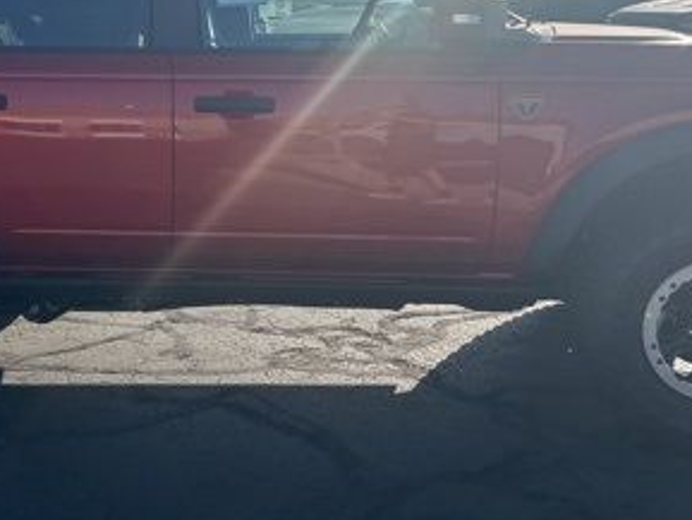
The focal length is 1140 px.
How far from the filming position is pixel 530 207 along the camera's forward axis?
13.6 feet

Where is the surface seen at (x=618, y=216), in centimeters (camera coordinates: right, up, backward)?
(99, 16, -427)

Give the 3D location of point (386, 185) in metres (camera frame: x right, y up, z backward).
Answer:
(0.14, 0.27, -4.11)

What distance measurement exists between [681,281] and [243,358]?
1976 mm

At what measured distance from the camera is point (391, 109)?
4.04 meters

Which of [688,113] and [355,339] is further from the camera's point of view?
[355,339]

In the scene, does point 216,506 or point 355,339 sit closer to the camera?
point 216,506

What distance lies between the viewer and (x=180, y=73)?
404 centimetres

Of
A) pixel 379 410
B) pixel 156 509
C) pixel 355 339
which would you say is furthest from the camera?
pixel 355 339

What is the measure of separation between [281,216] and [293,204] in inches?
2.5

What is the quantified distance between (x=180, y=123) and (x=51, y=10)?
687 mm

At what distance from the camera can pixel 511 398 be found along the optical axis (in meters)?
4.79

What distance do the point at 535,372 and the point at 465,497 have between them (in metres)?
1.27

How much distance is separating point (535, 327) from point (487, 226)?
1.62 meters

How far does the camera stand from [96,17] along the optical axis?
4.14 metres

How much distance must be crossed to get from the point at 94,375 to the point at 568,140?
229cm

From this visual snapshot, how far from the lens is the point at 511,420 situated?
4572 millimetres

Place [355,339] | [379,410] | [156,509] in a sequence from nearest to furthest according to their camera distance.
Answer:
1. [156,509]
2. [379,410]
3. [355,339]

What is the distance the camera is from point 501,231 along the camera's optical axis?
418 cm

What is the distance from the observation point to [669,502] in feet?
12.8

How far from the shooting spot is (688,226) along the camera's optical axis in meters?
4.14

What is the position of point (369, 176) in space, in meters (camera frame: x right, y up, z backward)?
(0.08, 0.30, -4.10)

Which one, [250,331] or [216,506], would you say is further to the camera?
[250,331]
